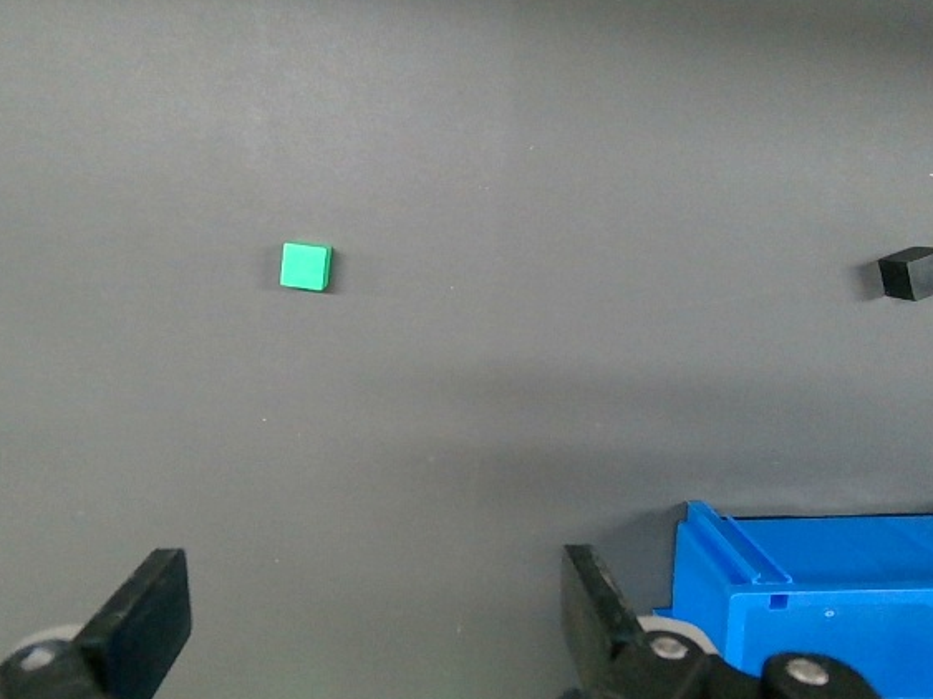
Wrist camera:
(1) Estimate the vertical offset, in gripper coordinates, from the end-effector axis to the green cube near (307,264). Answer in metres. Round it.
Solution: 0.10 metres up
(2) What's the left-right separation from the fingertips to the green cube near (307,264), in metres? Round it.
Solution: 0.08 metres left
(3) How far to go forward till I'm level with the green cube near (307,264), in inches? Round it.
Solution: about 15 inches
